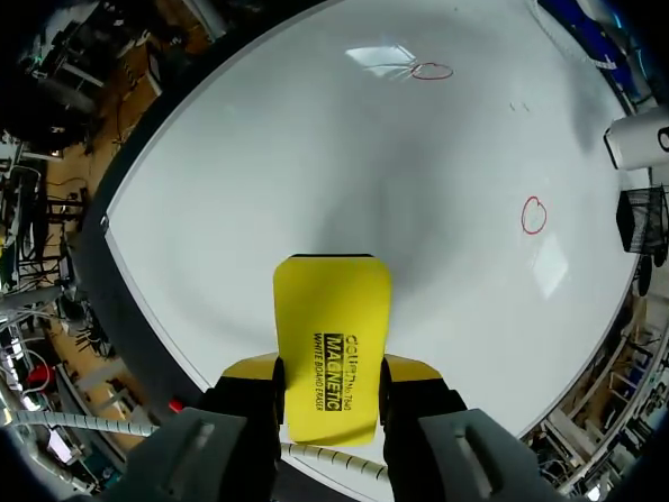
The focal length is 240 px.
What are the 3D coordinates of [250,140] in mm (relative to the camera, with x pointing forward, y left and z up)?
(173, 70, 92)

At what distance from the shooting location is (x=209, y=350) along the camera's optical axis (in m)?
0.188

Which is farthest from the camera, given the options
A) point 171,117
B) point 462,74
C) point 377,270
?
point 171,117

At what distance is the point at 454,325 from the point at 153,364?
329 mm

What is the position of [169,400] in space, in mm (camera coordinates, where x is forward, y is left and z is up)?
(204, 214, -193)

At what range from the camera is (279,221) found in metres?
0.175

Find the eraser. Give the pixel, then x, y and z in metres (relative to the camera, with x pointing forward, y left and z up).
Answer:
(333, 317), at (0.087, 0.000, -0.025)

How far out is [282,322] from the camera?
0.088 meters

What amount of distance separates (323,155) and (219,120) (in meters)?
0.107

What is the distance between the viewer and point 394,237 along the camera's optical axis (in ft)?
0.557

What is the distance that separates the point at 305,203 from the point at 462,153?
5.29 inches

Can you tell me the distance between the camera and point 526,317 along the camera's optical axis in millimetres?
163

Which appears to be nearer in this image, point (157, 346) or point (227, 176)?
point (227, 176)

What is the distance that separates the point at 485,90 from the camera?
15.4cm

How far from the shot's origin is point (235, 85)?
6.75 inches

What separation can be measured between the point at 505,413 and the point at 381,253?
24.6 cm

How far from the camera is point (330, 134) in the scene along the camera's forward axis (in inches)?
6.64

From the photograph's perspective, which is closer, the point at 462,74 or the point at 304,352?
the point at 304,352
